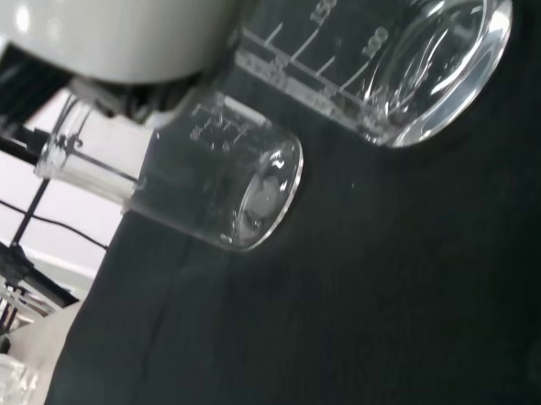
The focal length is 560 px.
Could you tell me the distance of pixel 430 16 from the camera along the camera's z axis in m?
0.152

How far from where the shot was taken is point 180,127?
226mm

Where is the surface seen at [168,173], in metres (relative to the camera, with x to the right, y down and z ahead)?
(-0.042, -0.012, 0.228)

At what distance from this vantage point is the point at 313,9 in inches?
5.60

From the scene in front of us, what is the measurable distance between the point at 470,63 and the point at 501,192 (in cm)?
4.1

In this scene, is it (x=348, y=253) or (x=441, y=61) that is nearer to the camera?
(x=441, y=61)

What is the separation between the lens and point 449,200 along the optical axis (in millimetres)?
154

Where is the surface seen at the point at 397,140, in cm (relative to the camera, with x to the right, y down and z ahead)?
(4.0, -2.0, 17.7)

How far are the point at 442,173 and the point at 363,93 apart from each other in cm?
3.2

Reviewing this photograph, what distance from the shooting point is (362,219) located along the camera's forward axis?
0.187 metres

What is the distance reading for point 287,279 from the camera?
0.213 metres

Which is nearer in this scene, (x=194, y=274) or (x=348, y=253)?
(x=348, y=253)

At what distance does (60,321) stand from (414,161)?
0.532 m

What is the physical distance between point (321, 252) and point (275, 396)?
5.1 cm

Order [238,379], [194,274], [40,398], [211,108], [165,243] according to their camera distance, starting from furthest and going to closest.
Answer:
1. [40,398]
2. [165,243]
3. [194,274]
4. [211,108]
5. [238,379]

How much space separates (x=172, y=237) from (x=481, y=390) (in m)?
0.270

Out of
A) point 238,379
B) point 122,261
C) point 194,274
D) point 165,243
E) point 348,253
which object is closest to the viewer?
point 348,253

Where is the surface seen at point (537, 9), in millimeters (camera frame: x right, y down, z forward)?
(74, -53, 156)

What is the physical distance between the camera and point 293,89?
166mm

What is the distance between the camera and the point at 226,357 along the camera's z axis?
0.229m

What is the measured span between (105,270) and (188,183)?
0.983ft

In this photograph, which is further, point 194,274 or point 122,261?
point 122,261

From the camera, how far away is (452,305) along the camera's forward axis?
13.8cm
